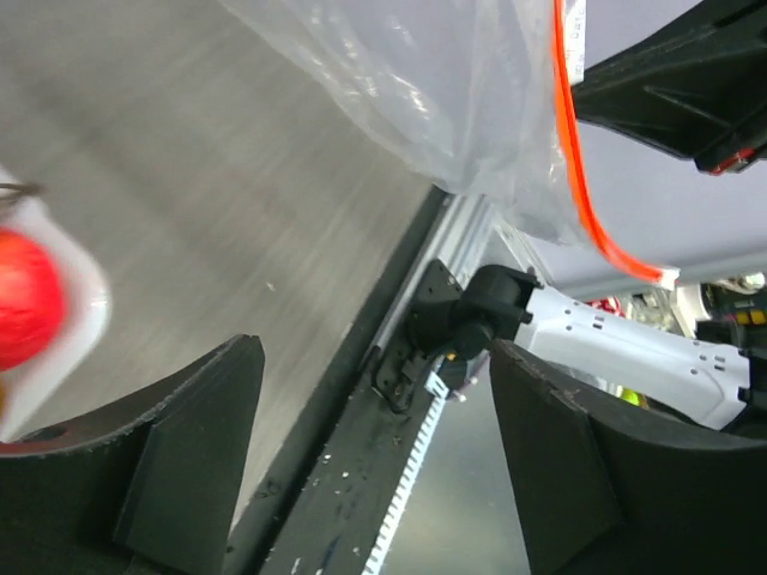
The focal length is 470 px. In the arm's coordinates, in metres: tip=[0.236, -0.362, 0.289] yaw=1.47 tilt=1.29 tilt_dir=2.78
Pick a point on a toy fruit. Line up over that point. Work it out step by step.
Toy fruit: at (32, 302)
Where the gripper would land: (123, 400)
Offset right in the image ≈ -0.076 m
Offset up in the image ≈ 0.029 m
Image right, in the arm's axes = (cos(yaw), sin(yaw)) = (cos(1.47), sin(1.47)) = (0.101, 0.995)
Image up, in the arm's axes = (-sin(yaw), cos(yaw)) = (-0.995, 0.101)
Move = offset right × image right + offset up × image up = -0.076 × (0.101, 0.995) + 0.029 × (-0.995, 0.101) = (-0.037, -0.073) m
Target = tip + move = (0.236, -0.362) + (-0.037, -0.073) = (0.199, -0.435) m
Length of the move = √((-0.037)² + (-0.073)²) = 0.082 m
Already lined up (within 0.02 m)? 0.082 ≥ 0.02, so no
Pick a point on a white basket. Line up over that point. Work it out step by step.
White basket: at (30, 382)
Where the gripper would land: (123, 400)
Offset right in the image ≈ -0.068 m
Offset up in the image ≈ -0.003 m
Image right, in the arm's axes = (cos(yaw), sin(yaw)) = (cos(1.47), sin(1.47)) = (0.101, 0.995)
Image up, in the arm's axes = (-sin(yaw), cos(yaw)) = (-0.995, 0.101)
Move = offset right × image right + offset up × image up = -0.068 × (0.101, 0.995) + (-0.003) × (-0.995, 0.101) = (-0.004, -0.068) m
Target = tip + move = (0.236, -0.362) + (-0.004, -0.068) = (0.232, -0.430) m
Length of the move = √((-0.004)² + (-0.068)²) = 0.068 m
Already lined up (within 0.02 m)? 0.068 ≥ 0.02, so no
